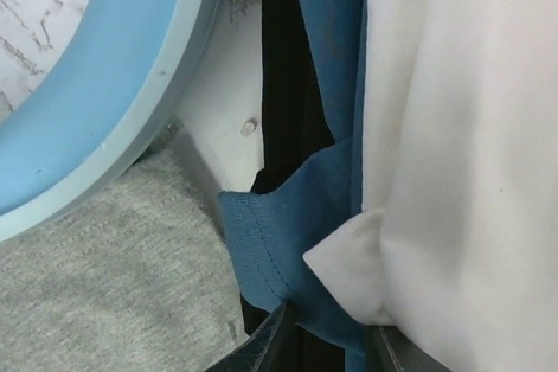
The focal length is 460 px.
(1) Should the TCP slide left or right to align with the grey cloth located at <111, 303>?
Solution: left
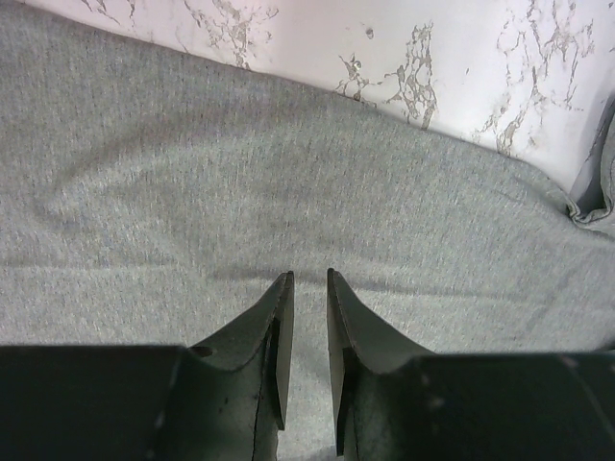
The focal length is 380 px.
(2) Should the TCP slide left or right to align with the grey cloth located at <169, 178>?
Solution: left
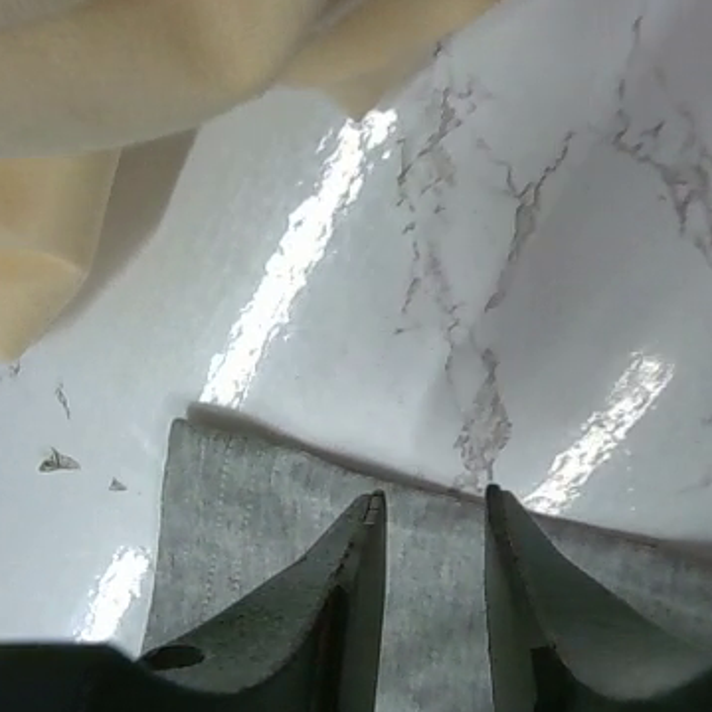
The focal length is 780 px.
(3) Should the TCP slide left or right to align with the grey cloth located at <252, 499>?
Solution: left
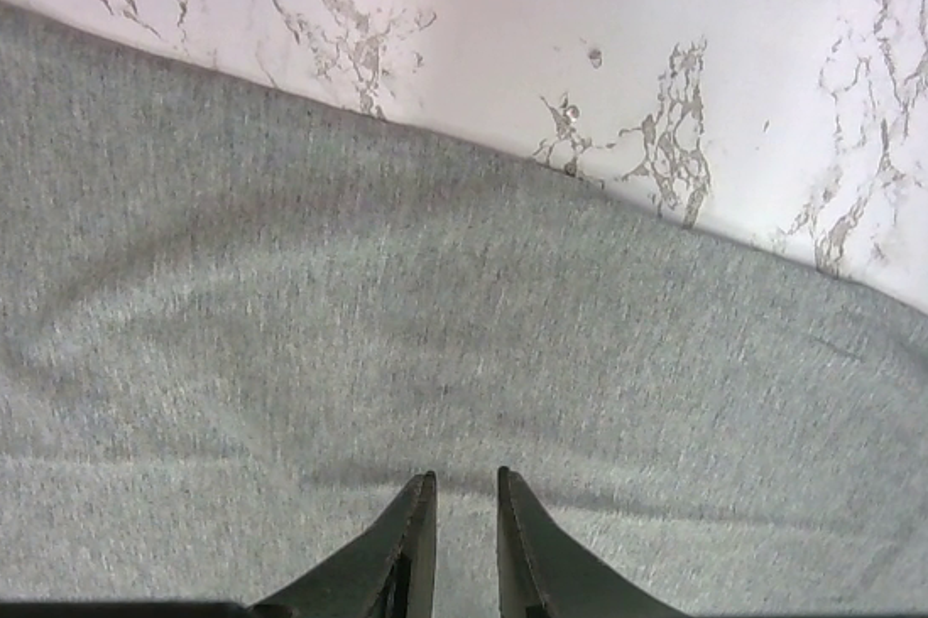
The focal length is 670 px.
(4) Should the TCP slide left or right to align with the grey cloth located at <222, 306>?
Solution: left
